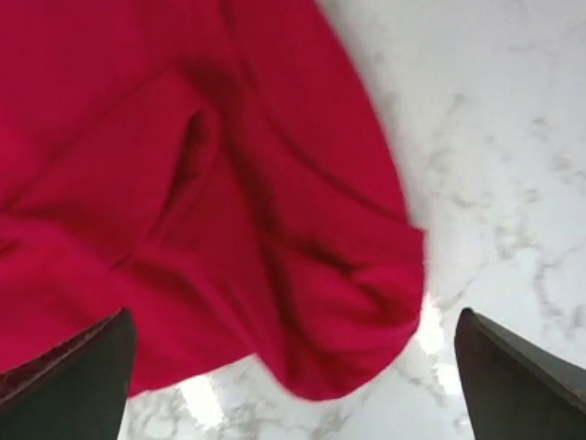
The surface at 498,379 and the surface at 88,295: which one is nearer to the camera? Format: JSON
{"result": "surface at 498,379"}

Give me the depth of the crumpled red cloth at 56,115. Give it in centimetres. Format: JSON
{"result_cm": 26.5}

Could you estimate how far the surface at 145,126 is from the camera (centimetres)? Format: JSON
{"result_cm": 26.2}

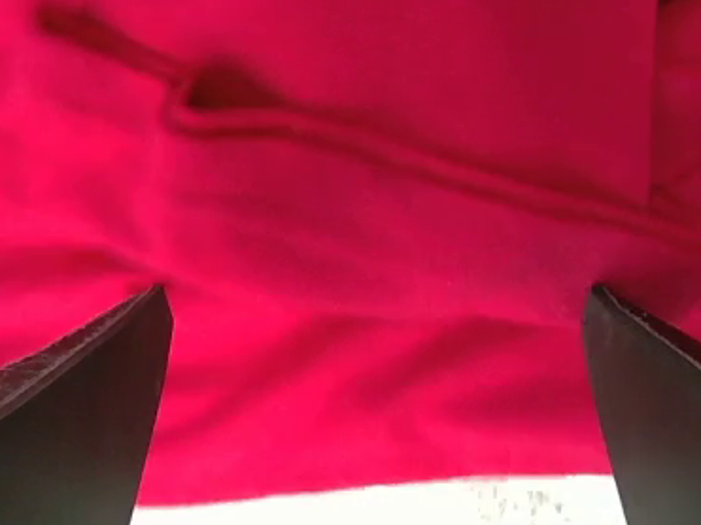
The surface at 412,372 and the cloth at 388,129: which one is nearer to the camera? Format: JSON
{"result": "cloth at 388,129"}

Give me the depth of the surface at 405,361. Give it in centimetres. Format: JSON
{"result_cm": 19.4}

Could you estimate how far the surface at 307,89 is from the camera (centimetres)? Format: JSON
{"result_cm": 15.4}

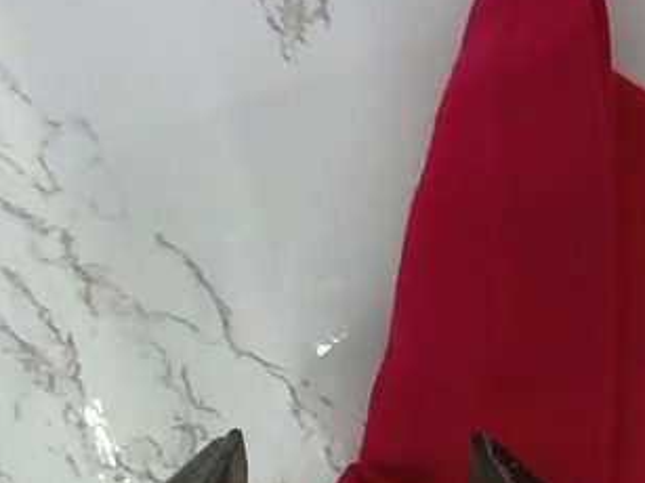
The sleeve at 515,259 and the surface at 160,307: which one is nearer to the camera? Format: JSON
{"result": "sleeve at 515,259"}

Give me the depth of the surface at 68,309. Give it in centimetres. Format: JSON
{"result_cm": 18.3}

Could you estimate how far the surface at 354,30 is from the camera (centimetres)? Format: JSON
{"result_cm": 15.7}

